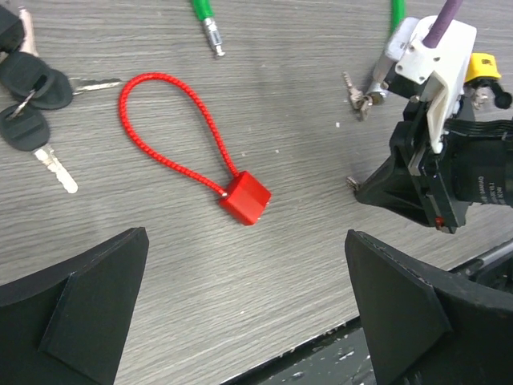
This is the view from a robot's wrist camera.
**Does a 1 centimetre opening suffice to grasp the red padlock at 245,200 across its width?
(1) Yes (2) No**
(2) No

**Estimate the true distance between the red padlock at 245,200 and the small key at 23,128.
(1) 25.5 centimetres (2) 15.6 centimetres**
(2) 15.6 centimetres

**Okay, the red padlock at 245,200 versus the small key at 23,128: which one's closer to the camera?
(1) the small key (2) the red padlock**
(1) the small key

